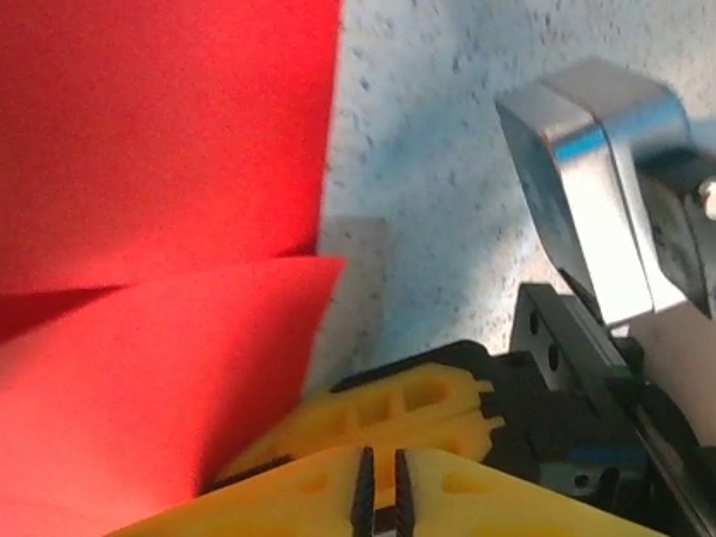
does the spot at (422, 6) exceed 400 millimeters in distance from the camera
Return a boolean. false
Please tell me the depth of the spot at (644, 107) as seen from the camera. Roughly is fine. around 103 millimeters
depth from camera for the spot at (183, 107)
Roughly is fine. around 111 millimeters
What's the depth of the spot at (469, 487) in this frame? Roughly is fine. around 79 millimeters
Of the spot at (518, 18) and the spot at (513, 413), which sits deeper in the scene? the spot at (518, 18)
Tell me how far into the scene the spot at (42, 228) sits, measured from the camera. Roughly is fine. around 100 millimeters
